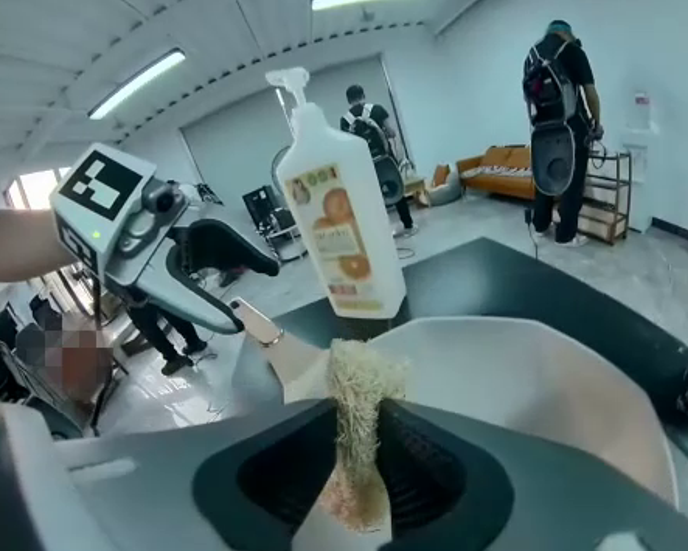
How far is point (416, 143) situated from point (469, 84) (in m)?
1.247

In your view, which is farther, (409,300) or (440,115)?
(440,115)

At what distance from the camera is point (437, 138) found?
133.59 inches

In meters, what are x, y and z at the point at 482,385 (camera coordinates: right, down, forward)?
(0.141, 0.113, 0.202)

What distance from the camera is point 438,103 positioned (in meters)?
3.147

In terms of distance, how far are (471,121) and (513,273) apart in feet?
13.659

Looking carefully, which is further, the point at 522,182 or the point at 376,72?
the point at 376,72

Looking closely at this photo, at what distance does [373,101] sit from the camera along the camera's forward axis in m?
3.239

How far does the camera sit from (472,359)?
215 millimetres

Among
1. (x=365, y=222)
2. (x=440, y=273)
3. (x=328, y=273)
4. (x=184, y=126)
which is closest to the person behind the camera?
(x=365, y=222)

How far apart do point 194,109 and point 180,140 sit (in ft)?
1.858

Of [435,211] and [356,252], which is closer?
[356,252]

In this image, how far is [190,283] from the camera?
0.172 metres

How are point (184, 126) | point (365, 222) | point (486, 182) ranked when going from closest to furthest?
point (365, 222), point (486, 182), point (184, 126)

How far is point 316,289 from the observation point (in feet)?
7.493

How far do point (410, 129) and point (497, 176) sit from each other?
1.664 metres

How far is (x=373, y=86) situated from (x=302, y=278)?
3.228 m

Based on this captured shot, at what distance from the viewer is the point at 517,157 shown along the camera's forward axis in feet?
7.620

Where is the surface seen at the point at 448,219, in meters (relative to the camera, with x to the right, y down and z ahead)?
(1.235, -0.678, 2.597)

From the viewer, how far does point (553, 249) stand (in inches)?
55.83

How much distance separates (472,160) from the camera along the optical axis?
3011 mm

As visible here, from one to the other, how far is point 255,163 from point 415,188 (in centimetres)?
255.4

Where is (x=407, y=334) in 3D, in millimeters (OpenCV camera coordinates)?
(68, 64, 240)
